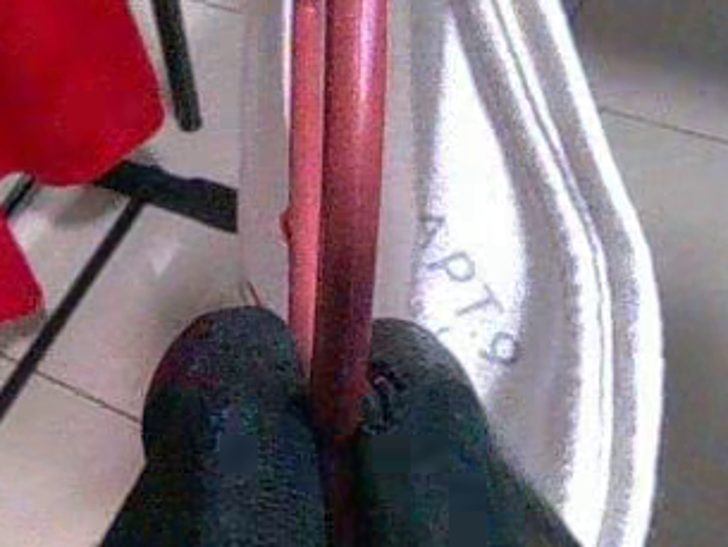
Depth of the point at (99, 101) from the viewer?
835 millimeters

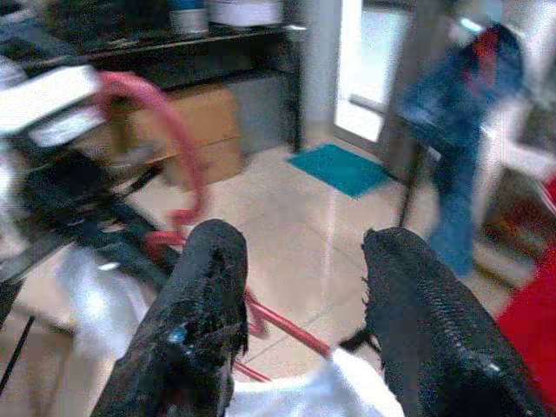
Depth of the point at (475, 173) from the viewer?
543 millimeters

